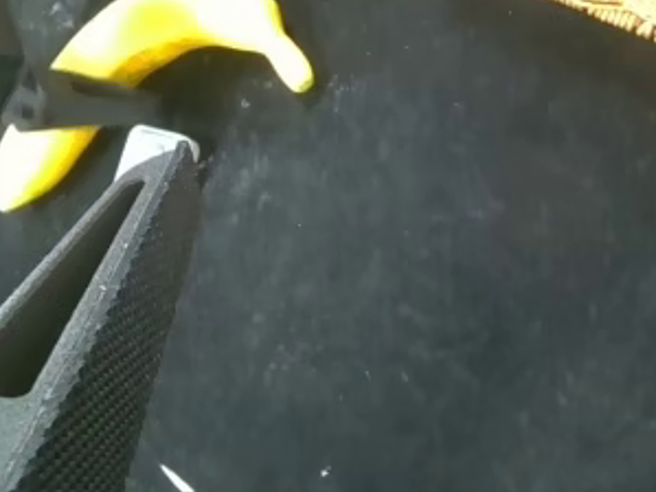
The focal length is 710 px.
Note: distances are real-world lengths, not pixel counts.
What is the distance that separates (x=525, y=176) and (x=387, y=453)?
0.127 meters

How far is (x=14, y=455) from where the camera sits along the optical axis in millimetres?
78

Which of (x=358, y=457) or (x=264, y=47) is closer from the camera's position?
(x=358, y=457)

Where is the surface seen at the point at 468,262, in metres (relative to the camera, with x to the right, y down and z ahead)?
(0.059, 0.007, 0.293)

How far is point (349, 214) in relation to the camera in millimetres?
321

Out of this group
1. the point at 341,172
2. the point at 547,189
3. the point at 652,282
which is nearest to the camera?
the point at 652,282

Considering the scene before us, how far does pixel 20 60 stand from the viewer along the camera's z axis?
0.995 ft

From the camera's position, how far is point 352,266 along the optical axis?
31.7cm

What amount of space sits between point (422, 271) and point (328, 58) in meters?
0.114

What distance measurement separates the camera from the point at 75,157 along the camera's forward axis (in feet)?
1.269

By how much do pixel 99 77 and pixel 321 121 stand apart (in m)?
0.118

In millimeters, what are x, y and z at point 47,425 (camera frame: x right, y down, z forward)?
(-30, 19, 81)

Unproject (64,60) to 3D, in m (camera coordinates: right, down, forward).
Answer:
(-0.133, -0.095, 0.374)

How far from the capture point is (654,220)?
0.859 feet

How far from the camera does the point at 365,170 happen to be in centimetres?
32.1

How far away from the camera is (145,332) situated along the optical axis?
10.8 centimetres

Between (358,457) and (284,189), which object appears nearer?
(358,457)

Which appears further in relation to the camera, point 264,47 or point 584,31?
point 264,47

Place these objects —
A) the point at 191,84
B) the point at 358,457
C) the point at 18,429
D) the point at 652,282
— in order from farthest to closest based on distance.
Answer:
the point at 191,84
the point at 358,457
the point at 652,282
the point at 18,429

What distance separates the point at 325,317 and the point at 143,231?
21.5 cm

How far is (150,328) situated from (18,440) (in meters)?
0.032

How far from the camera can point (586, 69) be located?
282mm

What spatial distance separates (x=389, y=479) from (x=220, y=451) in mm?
82
